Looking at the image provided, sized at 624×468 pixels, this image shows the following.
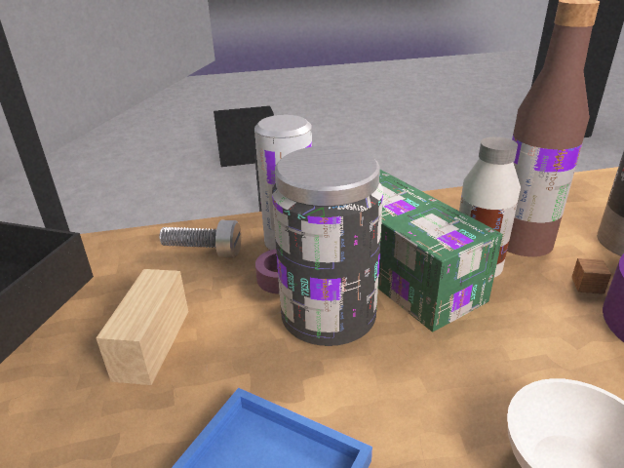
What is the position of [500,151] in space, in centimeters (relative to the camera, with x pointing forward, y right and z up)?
(41.8, 15.7, 6.8)

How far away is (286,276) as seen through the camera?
0.38m

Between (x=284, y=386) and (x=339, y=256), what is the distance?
10.7 cm

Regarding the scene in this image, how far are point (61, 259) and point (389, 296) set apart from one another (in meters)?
0.30

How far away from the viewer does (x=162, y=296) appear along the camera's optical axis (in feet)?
1.29

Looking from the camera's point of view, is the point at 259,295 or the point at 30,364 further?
the point at 259,295

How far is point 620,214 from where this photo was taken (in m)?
0.49

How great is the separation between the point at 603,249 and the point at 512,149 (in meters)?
0.18

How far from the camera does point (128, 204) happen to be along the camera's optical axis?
2.52m

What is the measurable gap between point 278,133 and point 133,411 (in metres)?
0.25

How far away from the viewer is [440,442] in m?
0.33

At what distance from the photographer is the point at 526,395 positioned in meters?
0.32

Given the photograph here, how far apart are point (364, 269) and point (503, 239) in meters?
0.16

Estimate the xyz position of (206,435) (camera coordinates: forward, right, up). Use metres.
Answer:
(0.322, -0.068, -0.129)

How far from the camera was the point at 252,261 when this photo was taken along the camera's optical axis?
0.51m

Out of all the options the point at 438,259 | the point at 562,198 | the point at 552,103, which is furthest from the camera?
the point at 562,198

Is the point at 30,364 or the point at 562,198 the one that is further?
the point at 562,198

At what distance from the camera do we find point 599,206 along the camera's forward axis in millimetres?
588

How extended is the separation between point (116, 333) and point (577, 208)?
0.51 meters

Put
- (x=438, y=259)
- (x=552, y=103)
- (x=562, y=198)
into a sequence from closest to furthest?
(x=438, y=259)
(x=552, y=103)
(x=562, y=198)

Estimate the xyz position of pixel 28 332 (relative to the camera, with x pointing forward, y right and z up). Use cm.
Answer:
(42.3, -23.9, -8.3)

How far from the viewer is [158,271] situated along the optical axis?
1.389ft
